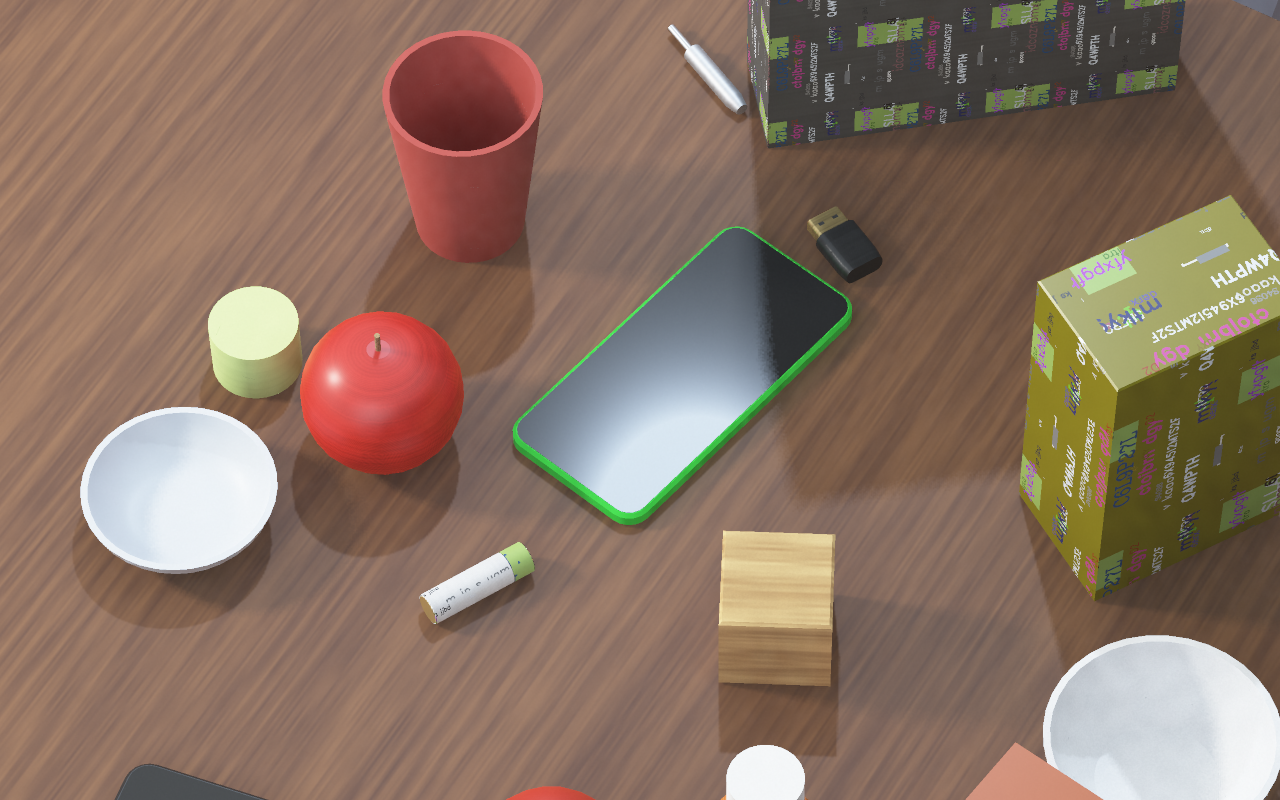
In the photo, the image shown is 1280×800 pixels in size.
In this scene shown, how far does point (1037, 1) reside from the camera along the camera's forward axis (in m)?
2.35

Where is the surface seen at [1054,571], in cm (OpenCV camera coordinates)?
(17.9, 7.4, 226.8)

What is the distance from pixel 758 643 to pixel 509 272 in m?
0.25

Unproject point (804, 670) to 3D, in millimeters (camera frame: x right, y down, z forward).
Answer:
(70, 114, 2225)

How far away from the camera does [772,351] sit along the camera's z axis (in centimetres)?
232.6

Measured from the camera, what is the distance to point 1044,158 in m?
2.40

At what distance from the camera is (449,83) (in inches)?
92.29

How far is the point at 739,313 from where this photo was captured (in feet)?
7.67

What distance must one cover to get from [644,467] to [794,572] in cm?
11.0

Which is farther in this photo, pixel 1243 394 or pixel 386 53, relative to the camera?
pixel 386 53

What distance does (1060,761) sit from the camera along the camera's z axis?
2.19 meters

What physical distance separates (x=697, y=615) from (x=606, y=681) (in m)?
0.05

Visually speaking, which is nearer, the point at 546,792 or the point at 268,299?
the point at 546,792

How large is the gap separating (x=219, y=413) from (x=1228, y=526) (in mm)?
440

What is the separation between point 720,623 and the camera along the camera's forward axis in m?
2.20

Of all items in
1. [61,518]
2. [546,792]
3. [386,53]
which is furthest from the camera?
[386,53]

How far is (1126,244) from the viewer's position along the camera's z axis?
2.17 metres
